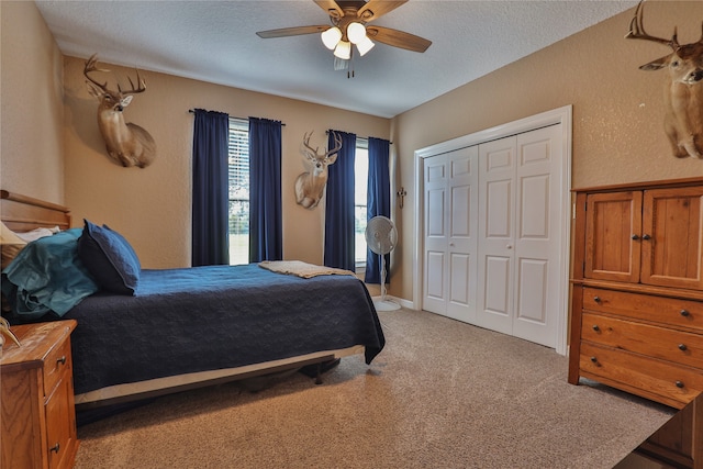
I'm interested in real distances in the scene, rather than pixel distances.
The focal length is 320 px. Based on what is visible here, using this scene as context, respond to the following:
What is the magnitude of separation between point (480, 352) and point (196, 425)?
2323mm

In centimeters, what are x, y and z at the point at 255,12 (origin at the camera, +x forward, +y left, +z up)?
(251, 74, 171)

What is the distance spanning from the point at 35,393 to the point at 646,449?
1750 mm

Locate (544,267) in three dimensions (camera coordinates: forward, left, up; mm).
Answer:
(3086, -1831, -313)

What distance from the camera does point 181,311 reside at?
1859mm

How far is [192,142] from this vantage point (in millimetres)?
3604

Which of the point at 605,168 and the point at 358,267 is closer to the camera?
the point at 605,168

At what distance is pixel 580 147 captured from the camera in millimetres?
2770

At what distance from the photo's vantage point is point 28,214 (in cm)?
213

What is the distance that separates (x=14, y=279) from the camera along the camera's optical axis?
4.81ft

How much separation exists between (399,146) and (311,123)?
134cm

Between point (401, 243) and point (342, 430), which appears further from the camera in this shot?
point (401, 243)

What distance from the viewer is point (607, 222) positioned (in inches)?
84.2

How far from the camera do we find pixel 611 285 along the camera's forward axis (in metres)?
2.12

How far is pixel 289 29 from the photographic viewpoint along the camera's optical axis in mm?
2240

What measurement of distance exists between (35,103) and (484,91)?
13.2 feet

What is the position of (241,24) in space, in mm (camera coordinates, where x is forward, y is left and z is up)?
(2660, 904, 1717)

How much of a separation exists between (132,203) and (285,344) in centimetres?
244

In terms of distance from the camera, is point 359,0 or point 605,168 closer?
point 359,0

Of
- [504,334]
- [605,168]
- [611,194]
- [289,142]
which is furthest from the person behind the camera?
[289,142]

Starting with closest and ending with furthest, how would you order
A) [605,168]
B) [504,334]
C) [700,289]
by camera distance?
[700,289] < [605,168] < [504,334]

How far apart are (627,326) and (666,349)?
0.66ft

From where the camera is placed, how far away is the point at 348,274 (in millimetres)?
2562
